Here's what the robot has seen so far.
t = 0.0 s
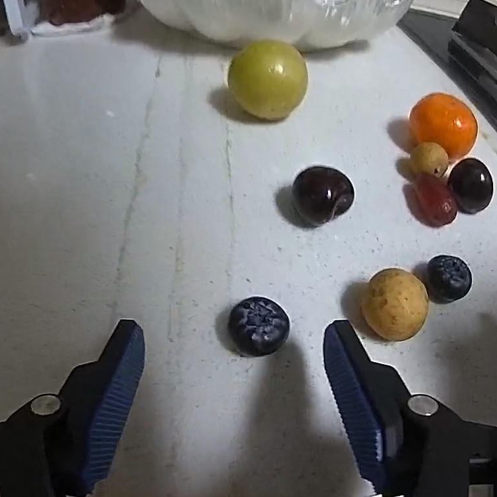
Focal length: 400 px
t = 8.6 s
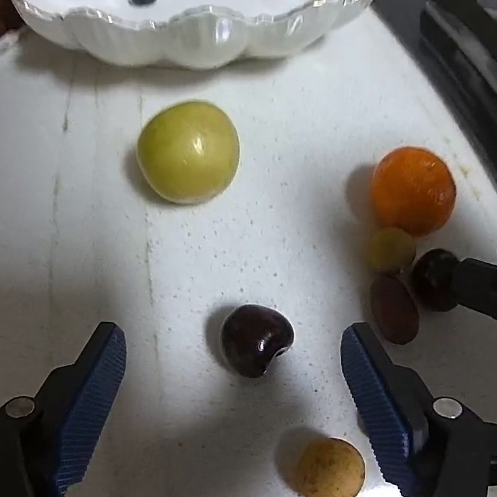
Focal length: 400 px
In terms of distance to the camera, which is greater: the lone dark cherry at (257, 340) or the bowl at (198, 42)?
bowl
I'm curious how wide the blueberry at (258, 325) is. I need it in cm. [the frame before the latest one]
2.1
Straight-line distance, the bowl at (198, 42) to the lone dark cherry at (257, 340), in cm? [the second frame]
14.7
